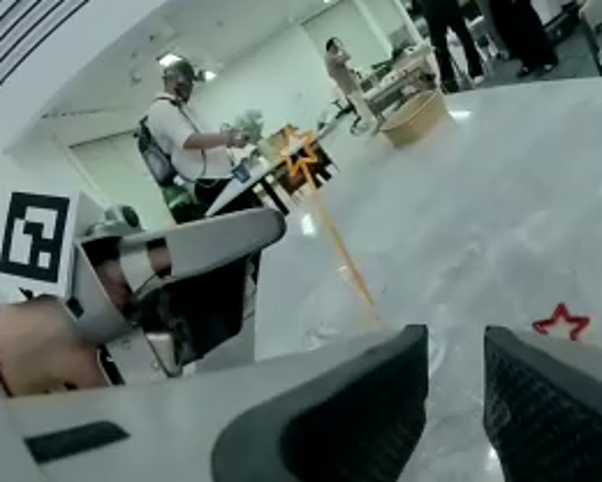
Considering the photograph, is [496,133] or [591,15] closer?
[496,133]

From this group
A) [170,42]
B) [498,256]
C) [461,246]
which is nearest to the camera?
[498,256]

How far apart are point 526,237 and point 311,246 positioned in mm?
439

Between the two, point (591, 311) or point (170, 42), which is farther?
point (170, 42)

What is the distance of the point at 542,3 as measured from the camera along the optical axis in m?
2.242

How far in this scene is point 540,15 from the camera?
2290 millimetres

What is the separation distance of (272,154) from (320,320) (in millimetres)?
1504

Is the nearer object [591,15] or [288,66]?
[591,15]

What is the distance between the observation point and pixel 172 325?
0.915ft

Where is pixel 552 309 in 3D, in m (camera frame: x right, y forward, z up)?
(0.190, 0.232, -0.065)

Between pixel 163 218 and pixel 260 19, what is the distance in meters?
3.130

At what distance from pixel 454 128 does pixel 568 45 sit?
2.996 m

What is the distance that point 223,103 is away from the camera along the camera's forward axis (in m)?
4.839

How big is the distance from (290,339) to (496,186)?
0.345 meters

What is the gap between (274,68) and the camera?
182.95 inches

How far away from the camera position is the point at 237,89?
4765mm

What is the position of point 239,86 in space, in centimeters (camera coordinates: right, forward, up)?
(-94.3, 475.7, 203.2)

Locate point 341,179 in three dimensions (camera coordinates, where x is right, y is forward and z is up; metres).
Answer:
(0.097, 0.889, 0.152)

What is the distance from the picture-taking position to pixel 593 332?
19.2 cm

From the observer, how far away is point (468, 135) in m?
0.563

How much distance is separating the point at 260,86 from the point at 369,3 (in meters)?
1.949

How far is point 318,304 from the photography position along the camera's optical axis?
1.694 ft

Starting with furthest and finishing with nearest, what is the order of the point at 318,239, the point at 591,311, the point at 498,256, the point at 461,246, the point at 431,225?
1. the point at 318,239
2. the point at 431,225
3. the point at 461,246
4. the point at 498,256
5. the point at 591,311
